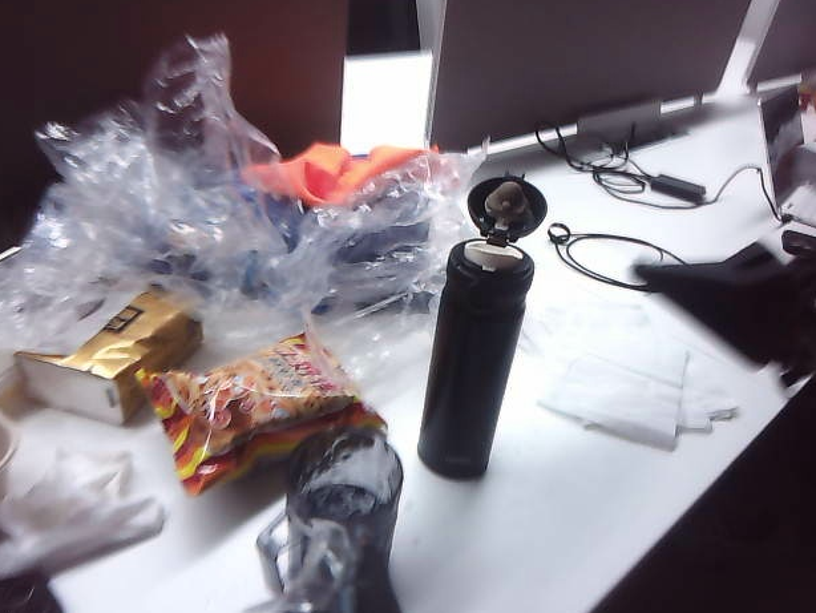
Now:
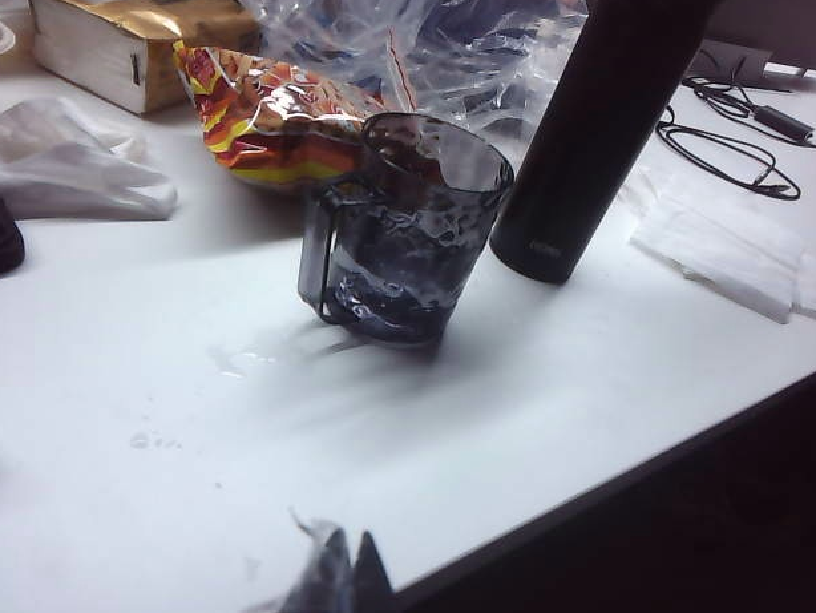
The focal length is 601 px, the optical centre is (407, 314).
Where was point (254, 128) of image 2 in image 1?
[209, 453]
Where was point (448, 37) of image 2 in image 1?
[355, 263]
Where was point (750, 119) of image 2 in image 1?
[646, 191]
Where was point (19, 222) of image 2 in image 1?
[52, 582]
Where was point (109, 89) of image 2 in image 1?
[92, 411]
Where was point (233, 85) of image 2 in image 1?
[188, 412]
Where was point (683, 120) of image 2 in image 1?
[579, 226]
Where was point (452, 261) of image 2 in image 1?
[372, 546]
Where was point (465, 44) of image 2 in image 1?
[370, 262]
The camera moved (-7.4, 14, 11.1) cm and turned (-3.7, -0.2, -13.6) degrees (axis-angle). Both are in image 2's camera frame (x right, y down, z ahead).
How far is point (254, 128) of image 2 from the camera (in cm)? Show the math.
Same point in image 1: (209, 453)
Lens distortion: small
Without the rotation = (209, 453) rotated by (3.7, 0.2, 13.6) degrees = (191, 364)
Parallax in y = 364 - 128 = 236 px
Pixels from centre = 364 - 314 = 50 px
Depth = (focal length * move down - pixels from centre * move ahead) / parallax = (601 * 14 - 50 * 11.1) / 236 = (8414 - 555) / 236 = 7859 / 236 = 33.3 cm
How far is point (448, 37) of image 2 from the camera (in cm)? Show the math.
Same point in image 1: (355, 263)
Lens distortion: small
Without the rotation = (355, 263) rotated by (3.7, 0.2, 13.6) degrees = (375, 213)
Parallax in y = 213 - 37 = 176 px
Pixels from centre = 213 - 314 = -101 px
Depth = (focal length * move down - pixels from centre * move ahead) / parallax = (601 * 14 - (-101) * 11.1) / 176 = (8414 - (-1121.1)) / 176 = 9535.1 / 176 = 54.2 cm
